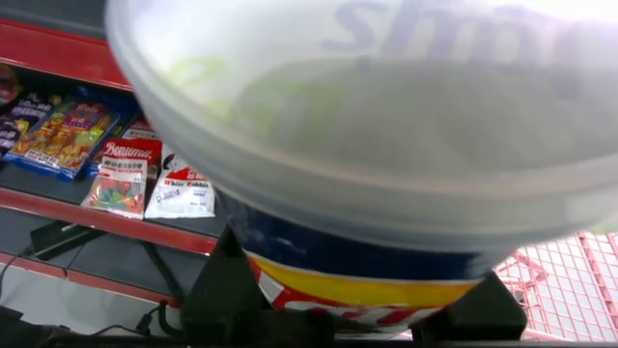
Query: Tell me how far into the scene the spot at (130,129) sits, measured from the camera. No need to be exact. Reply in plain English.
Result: Roughly 730 mm from the viewpoint.
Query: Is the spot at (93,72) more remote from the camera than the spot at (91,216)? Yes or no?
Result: no
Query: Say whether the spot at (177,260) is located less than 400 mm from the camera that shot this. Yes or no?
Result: no
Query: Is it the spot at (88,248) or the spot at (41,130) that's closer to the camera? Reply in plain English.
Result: The nearer one is the spot at (41,130).
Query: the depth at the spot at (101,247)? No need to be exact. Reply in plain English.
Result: That's 1008 mm.
